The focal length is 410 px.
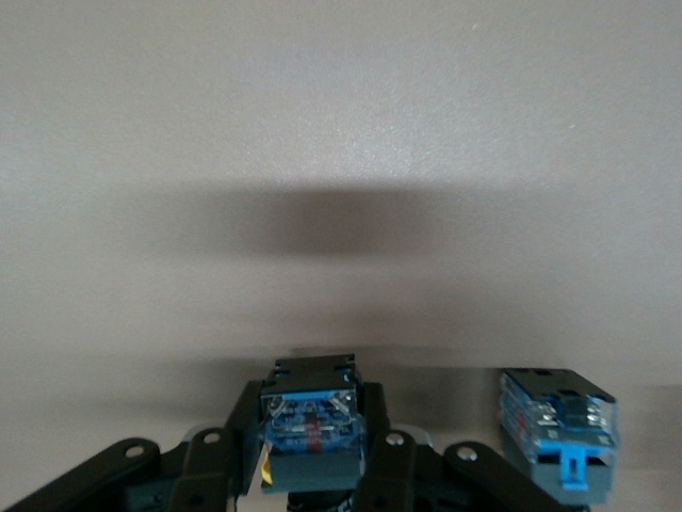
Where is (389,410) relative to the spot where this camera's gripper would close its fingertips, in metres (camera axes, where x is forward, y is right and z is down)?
(0.021, 0.031, 0.009)

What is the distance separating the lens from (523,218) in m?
0.168

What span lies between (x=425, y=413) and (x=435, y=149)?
0.376 ft

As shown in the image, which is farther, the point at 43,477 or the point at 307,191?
the point at 43,477

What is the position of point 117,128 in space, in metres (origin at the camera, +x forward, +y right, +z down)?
(0.171, -0.094, -0.054)

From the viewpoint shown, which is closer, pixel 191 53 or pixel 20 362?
pixel 191 53

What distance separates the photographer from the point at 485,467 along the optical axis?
103 millimetres

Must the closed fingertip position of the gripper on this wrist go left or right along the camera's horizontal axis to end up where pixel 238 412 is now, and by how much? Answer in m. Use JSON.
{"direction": "left", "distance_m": 0.024}

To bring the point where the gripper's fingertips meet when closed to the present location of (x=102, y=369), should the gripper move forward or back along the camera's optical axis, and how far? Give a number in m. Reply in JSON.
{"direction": "forward", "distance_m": 0.026}

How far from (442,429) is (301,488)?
0.243 feet

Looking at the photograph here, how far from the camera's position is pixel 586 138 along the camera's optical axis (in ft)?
0.530

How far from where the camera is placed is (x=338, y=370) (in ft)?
0.500

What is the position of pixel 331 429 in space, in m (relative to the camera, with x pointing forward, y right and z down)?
(0.139, -0.004, 0.058)

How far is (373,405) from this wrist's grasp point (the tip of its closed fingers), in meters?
0.035

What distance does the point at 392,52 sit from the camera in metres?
0.160

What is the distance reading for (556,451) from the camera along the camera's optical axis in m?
0.147

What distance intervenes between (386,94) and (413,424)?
142mm

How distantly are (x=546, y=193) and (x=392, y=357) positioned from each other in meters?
0.093

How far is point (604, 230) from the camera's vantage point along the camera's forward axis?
167 millimetres

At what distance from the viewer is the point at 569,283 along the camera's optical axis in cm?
17.1

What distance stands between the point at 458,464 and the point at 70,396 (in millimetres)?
181

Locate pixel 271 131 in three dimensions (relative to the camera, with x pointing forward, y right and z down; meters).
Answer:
(0.168, -0.029, -0.051)

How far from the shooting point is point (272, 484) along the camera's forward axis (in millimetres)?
141

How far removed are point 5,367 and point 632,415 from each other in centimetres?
28.6
